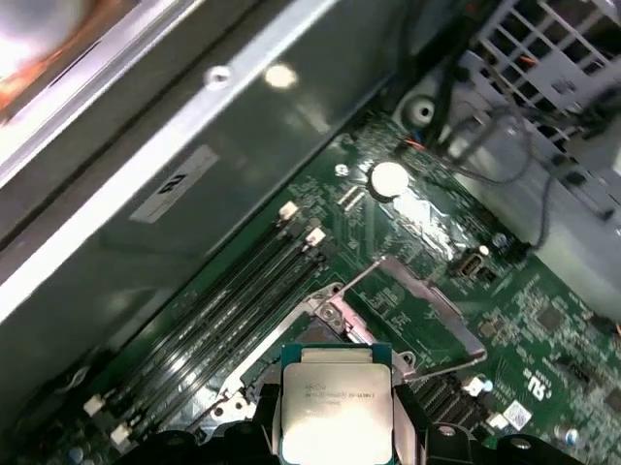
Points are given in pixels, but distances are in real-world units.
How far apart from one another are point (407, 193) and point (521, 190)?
0.078 meters

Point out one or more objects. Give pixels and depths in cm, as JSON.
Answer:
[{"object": "cpu cover", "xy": [428, 295], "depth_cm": 21.9}]

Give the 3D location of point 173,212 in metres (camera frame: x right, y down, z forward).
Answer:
(-0.047, -0.008, 0.130)

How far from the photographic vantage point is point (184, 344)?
21.3 cm

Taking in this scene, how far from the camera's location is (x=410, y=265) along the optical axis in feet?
0.723

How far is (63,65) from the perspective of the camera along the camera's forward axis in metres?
0.246

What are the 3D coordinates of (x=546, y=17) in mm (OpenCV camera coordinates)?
(110, -102, 177)

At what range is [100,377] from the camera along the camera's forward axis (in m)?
0.211

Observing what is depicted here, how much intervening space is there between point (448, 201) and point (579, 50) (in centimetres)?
9.3

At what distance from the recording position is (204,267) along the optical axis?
22.0 centimetres

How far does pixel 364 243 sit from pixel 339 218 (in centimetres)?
2.1

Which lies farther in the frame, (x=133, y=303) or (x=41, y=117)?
(x=41, y=117)

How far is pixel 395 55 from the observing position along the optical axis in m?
0.197

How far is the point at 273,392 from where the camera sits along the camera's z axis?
0.444 feet

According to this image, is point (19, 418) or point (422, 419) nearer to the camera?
point (422, 419)

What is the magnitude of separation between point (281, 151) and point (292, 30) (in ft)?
0.332

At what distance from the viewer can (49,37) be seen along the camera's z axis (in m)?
0.236

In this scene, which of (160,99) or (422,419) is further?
(422,419)
